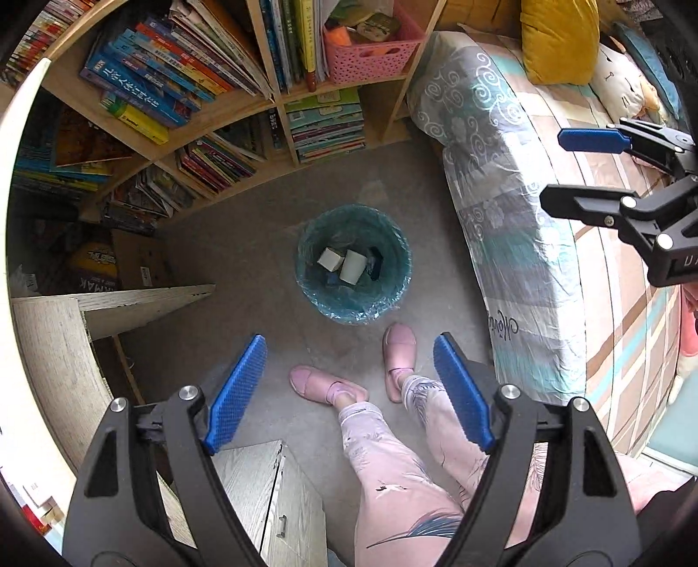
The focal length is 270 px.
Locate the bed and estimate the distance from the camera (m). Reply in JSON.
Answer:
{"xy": [562, 170], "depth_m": 0.390}

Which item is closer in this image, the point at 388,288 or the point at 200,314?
the point at 388,288

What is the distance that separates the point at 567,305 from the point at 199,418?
0.607 metres

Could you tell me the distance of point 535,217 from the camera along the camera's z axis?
423mm

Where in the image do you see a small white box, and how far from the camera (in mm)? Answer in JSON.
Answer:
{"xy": [330, 258], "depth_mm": 687}

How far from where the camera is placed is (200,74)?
0.338 m

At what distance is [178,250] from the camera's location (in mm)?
769

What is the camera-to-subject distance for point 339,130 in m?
0.669

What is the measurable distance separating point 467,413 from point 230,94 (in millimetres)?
609

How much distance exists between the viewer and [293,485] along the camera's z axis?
0.631m

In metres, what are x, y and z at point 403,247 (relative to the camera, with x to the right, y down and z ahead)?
(0.113, -0.055, 0.564)

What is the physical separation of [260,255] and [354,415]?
21.07 inches

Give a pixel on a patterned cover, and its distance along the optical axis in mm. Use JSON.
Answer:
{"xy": [523, 244], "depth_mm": 482}

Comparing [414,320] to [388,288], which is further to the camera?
[414,320]

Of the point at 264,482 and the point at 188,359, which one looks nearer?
the point at 264,482

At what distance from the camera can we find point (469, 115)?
18.81 inches

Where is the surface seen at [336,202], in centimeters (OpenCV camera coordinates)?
(-4.3, -22.3, 82.3)

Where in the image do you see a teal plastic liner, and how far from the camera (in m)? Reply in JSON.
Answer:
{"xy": [354, 266], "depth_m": 0.747}

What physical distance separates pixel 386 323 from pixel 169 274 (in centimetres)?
71.6

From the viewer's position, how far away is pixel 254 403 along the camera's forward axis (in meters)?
0.778

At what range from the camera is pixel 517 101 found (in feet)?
1.269
